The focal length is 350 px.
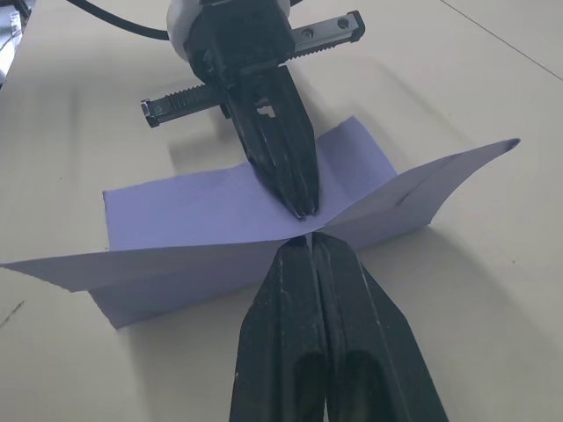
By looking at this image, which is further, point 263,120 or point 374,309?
point 263,120

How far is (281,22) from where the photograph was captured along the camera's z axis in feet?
0.546

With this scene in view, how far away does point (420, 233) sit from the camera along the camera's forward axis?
177 millimetres

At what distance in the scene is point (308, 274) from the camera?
0.235 ft

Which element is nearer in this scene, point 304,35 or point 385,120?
point 304,35

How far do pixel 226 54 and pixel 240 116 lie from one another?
0.029 meters

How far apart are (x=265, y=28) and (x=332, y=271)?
137mm

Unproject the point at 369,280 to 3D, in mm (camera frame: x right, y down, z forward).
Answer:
(19, 16, 73)

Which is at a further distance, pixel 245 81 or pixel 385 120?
pixel 385 120

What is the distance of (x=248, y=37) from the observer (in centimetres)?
16.3

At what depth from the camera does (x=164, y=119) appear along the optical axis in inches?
7.38

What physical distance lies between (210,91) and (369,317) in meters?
0.157

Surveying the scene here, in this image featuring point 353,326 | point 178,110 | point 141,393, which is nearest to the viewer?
point 353,326

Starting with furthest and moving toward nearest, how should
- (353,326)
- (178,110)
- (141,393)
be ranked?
1. (178,110)
2. (141,393)
3. (353,326)

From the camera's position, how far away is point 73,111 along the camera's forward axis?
0.855 ft

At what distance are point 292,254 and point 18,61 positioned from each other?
0.358 m

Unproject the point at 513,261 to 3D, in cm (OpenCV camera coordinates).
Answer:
(11.9, 2.8, 17.5)

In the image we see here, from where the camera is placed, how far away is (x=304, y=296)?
66 mm

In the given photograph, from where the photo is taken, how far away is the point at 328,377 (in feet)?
0.200

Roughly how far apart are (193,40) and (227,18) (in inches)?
0.89

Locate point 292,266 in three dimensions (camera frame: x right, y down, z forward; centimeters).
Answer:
(0.2, 1.3, 7.4)

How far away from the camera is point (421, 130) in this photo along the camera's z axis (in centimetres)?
23.1
